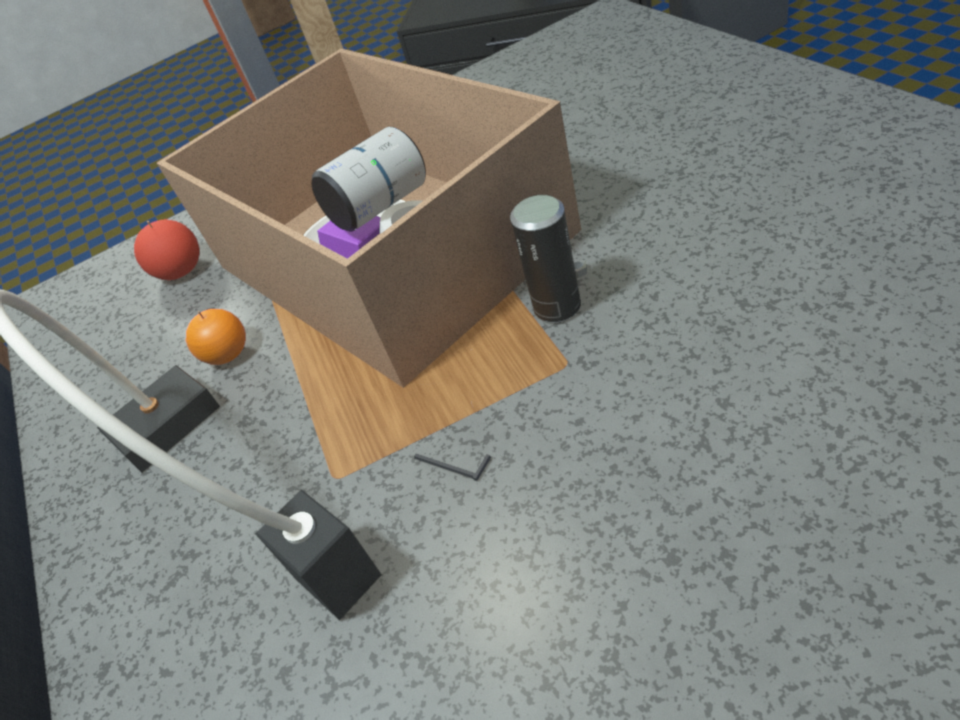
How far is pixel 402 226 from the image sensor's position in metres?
0.69

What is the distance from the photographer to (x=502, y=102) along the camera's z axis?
82.7 centimetres

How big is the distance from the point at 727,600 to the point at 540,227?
36.4cm

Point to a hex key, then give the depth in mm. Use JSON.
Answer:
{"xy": [455, 468], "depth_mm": 684}

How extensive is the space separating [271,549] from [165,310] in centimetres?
52.7

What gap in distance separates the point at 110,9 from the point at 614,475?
3697mm

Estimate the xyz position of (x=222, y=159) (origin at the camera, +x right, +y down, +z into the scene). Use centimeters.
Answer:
(-33.4, -26.0, 94.9)

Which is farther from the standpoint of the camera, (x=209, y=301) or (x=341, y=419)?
(x=209, y=301)

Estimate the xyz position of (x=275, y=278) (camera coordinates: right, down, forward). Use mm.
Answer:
(-240, -95, 857)

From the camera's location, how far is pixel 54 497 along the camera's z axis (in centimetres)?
79.0

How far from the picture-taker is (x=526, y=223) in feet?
2.30

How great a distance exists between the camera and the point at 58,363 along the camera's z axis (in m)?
0.96

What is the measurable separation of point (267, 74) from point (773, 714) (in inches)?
108.75

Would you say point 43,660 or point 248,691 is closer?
point 248,691

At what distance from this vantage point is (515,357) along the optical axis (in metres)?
0.77

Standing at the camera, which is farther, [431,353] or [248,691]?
[431,353]

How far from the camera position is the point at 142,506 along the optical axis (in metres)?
0.75

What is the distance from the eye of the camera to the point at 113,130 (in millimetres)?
3127
